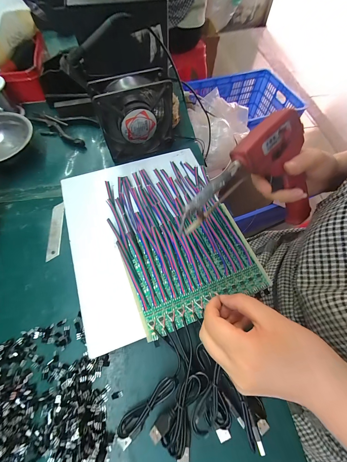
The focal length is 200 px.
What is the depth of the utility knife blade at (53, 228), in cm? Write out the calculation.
Edges: (59, 204), (51, 259)
Physical size ≈ 8.9 cm
Apparent size = √((59 − 51)² + (259 − 204)²) = 56 px
Distance from the camera = focal length × physical size / apparent size = 200 × 8.9 / 56 = 31.8 cm
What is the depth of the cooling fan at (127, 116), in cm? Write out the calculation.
Edges: (132, 73), (132, 160)
Physical size ≈ 15.0 cm
Apparent size = 160 − 73 = 87 px
Distance from the camera = focal length × physical size / apparent size = 200 × 15.0 / 87 = 34.5 cm
